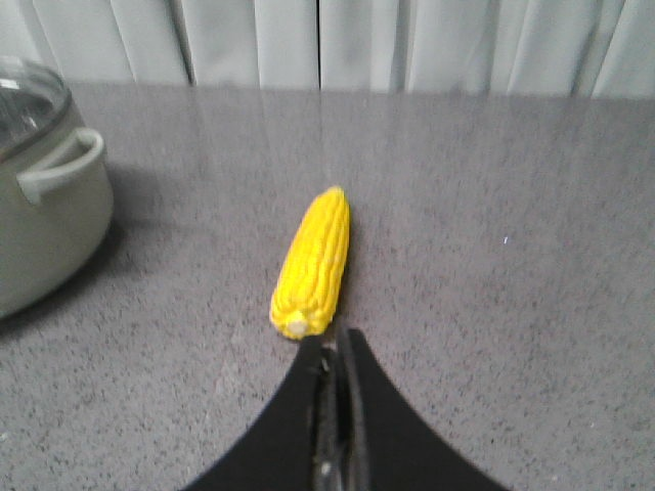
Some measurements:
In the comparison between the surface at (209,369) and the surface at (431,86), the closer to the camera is the surface at (209,369).
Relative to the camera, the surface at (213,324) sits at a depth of 40.1 cm.
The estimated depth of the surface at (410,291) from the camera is 42.4 cm.
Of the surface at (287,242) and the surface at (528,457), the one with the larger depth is the surface at (287,242).
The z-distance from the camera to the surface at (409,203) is 52.1 cm.
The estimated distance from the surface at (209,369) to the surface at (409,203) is 26.5 cm.
